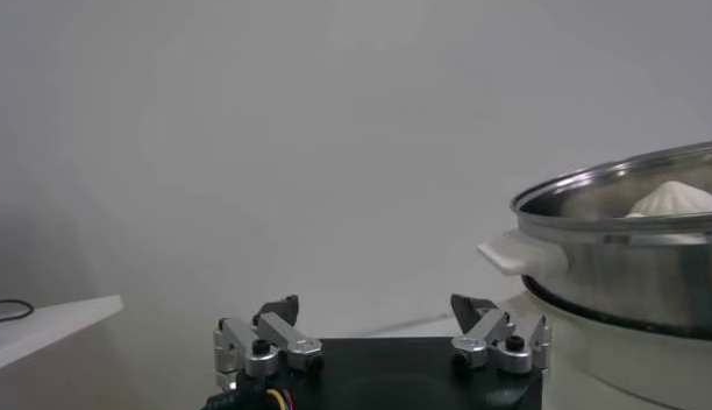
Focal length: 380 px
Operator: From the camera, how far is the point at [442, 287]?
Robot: About 26.2 inches
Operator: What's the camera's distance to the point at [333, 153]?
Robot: About 25.6 inches
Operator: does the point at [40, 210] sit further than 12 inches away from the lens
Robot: Yep
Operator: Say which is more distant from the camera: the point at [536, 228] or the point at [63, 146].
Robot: The point at [63, 146]
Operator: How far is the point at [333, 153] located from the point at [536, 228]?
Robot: About 16.1 inches
